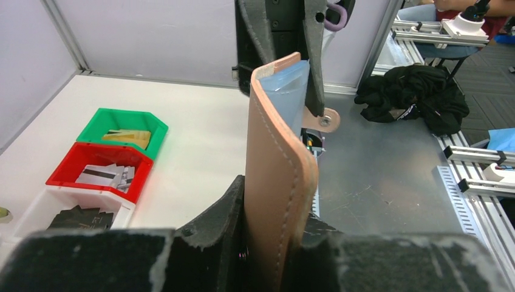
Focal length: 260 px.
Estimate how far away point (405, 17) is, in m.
1.367
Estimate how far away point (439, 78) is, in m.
0.808
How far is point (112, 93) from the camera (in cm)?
85.5
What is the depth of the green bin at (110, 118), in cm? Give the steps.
True span ≈ 18.5 cm
Opposite edges: (90, 121), (163, 139)
Apparent span = √((163 − 90)² + (139 − 121)²) = 75 px
Depth = focal length × true span ÷ apparent span = 260 × 18.5 ÷ 75 = 64.1 cm
